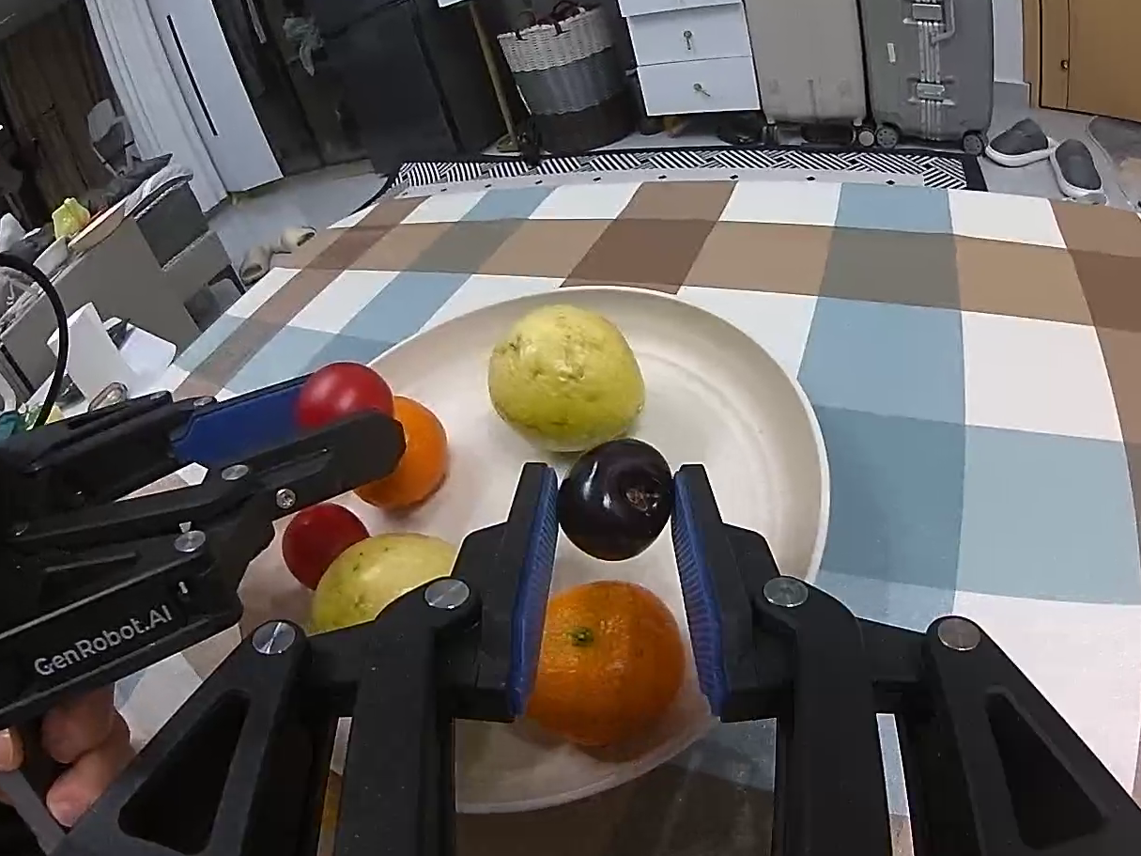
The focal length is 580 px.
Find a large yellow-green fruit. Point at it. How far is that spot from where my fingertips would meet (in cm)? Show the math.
Where the fingertips would meet: at (617, 504), depth ~ 12.9 cm
Large yellow-green fruit: at (563, 377), depth ~ 17.6 cm
Ahead = object depth - fingertip depth = 17.6 - 12.9 = 4.7 cm
Right of the fingertips ~ -1.6 cm
Down from the fingertips ~ -2.7 cm
Total distance = sqrt(ahead**2 + right**2 + down**2) = sqrt(4.7**2 + (-1.6)**2 + (-2.7)**2) = 5.7 cm
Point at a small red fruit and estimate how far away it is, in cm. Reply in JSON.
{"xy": [322, 540], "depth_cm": 16.2}
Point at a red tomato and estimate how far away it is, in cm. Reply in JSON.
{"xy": [346, 395], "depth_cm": 15.3}
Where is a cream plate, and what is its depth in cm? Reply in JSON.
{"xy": [763, 409], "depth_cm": 18.4}
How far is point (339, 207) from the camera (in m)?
2.41
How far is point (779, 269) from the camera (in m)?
0.27
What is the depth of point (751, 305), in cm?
25.5
